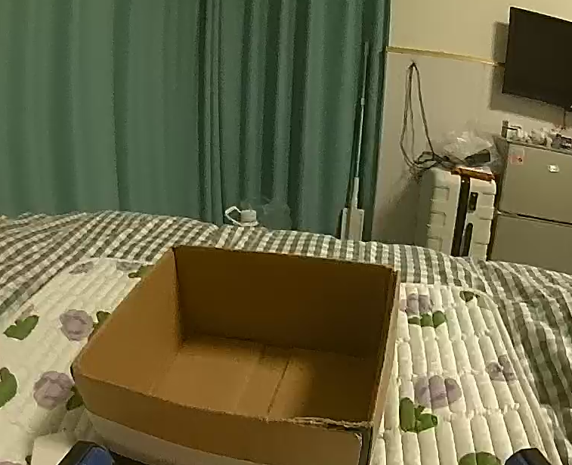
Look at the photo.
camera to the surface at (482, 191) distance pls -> 1.75m
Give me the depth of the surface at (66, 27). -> 1.30m
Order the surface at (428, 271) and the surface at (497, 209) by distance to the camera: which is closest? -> The surface at (428, 271)
